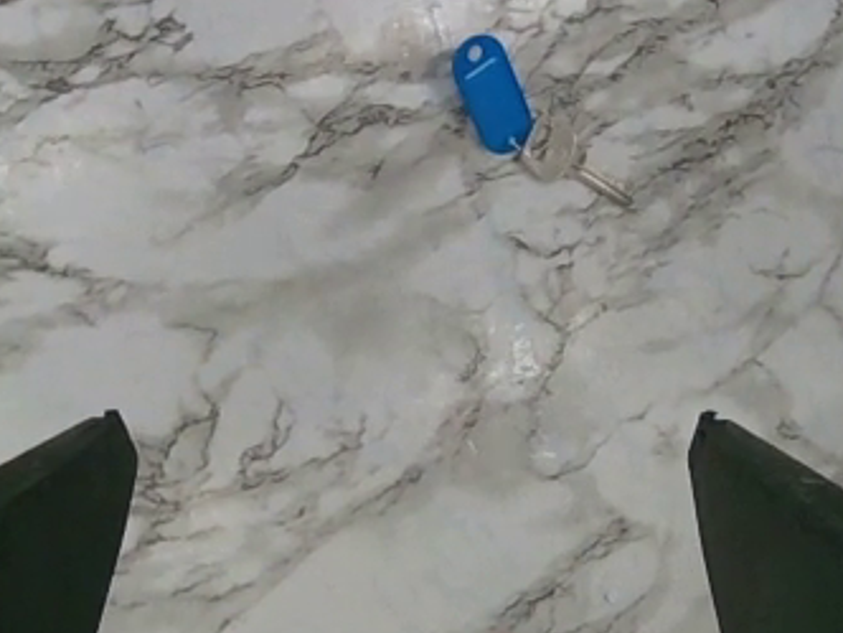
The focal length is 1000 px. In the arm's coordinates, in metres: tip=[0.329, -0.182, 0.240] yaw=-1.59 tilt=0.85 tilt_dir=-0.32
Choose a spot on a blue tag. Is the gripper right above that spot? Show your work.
Blue tag: at (486, 80)
Where the gripper would land: (235, 325)
Gap right in the picture ≈ 0.089 m
Gap up in the picture ≈ 0.089 m
Picture right, in the arm's axes = (cos(yaw), sin(yaw)) = (cos(-1.59), sin(-1.59)) = (-0.019, -1.000)
Picture up, in the arm's axes = (-sin(yaw), cos(yaw)) = (1.000, -0.019)
Move = gap right × picture right + gap up × picture up = 0.089 × (-0.019, -1.000) + 0.089 × (1.000, -0.019) = (0.087, -0.091) m
Target = tip + move = (0.329, -0.182) + (0.087, -0.091) = (0.416, -0.273) m
Distance to move = √(0.087² + (-0.091)²) = 0.126 m
Lined up (within 0.02 m)? 0.126 ≥ 0.02, so no
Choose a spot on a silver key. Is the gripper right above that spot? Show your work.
Silver key: at (554, 156)
Where the gripper would land: (235, 325)
Gap right in the picture ≈ 0.124 m
Gap up in the picture ≈ 0.063 m
Picture right, in the arm's axes = (cos(yaw), sin(yaw)) = (cos(-1.59), sin(-1.59)) = (-0.019, -1.000)
Picture up, in the arm's axes = (-sin(yaw), cos(yaw)) = (1.000, -0.019)
Move = gap right × picture right + gap up × picture up = 0.124 × (-0.019, -1.000) + 0.063 × (1.000, -0.019) = (0.061, -0.125) m
Target = tip + move = (0.329, -0.182) + (0.061, -0.125) = (0.390, -0.307) m
Distance to move = √(0.061² + (-0.125)²) = 0.139 m
Lined up (within 0.02 m)? 0.139 ≥ 0.02, so no
